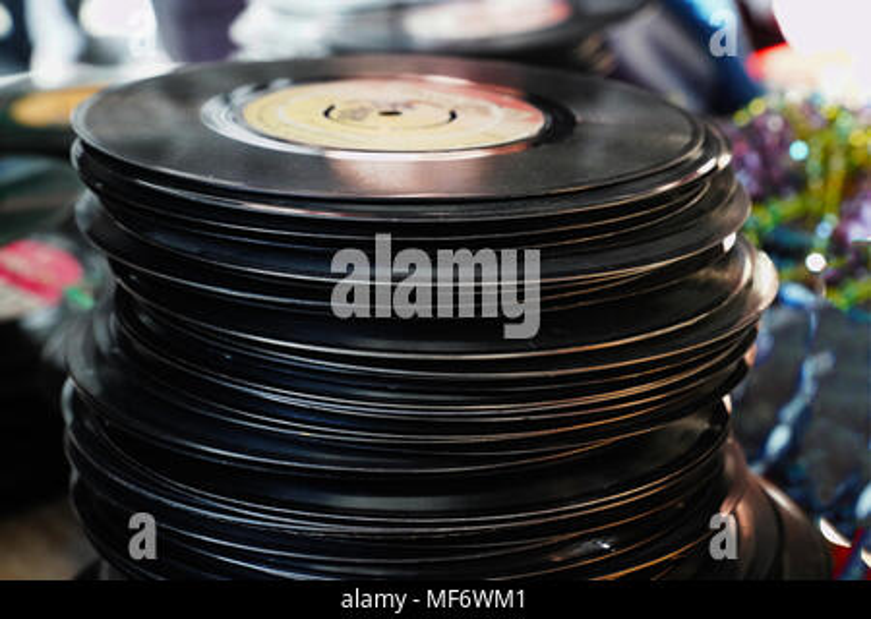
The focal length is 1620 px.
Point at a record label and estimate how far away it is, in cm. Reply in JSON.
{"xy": [393, 115], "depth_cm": 45.7}
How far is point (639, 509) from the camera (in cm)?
41.1
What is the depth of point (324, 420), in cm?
38.8
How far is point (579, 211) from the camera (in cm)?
38.3
